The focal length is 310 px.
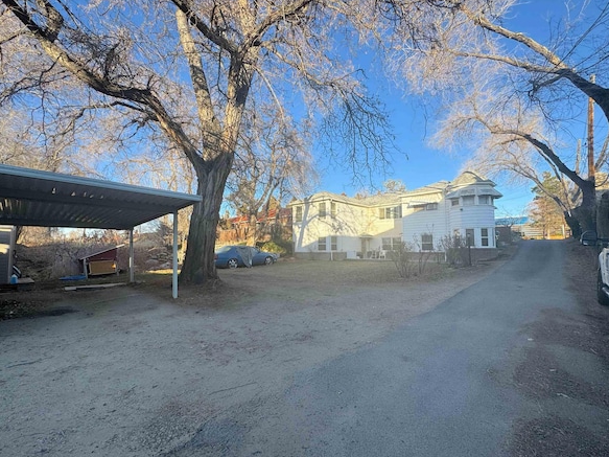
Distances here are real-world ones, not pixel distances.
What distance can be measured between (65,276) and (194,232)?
9.77 meters

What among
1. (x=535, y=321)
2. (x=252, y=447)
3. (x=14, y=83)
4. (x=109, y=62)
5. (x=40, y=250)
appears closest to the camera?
(x=252, y=447)

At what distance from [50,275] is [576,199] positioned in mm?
33352

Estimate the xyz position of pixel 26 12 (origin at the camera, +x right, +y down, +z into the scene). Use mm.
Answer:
(-5458, -4235, 5852)

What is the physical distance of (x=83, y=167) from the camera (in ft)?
53.1

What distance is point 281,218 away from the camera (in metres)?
28.6

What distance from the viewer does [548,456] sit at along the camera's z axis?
2.12 m

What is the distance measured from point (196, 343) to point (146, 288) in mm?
6362

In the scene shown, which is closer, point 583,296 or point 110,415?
point 110,415

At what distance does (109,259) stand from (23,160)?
19.9 feet

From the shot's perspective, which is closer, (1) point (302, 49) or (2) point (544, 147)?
(1) point (302, 49)

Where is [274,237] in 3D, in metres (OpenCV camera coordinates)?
(-2.79, 0.86, 27.41)

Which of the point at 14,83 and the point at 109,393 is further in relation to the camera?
the point at 14,83

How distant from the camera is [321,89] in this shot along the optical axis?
25.1 feet

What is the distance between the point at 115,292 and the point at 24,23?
696 cm

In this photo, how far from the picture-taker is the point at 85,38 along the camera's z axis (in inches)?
243

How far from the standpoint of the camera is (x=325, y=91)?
7682 mm

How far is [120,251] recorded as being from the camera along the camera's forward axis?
1773 cm

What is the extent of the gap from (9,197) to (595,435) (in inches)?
413

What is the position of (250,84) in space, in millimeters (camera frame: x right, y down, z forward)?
(-1582, -4137, 8785)

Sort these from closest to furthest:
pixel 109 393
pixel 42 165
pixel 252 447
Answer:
pixel 252 447, pixel 109 393, pixel 42 165

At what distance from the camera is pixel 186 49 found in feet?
26.1

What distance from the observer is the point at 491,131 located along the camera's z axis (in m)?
15.9
